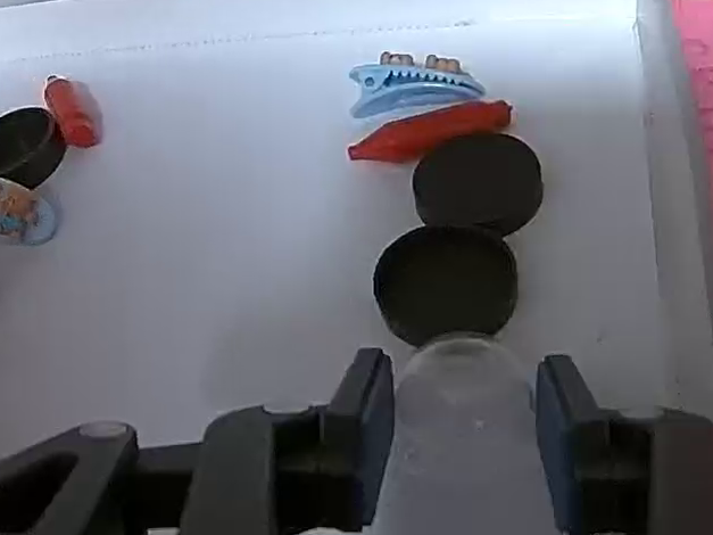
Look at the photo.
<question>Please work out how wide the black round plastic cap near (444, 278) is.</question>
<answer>roughly 3.4 centimetres</answer>
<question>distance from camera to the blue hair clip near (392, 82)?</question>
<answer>Maybe 24.2 centimetres.</answer>
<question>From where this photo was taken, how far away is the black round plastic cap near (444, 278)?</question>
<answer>19.6 centimetres.</answer>
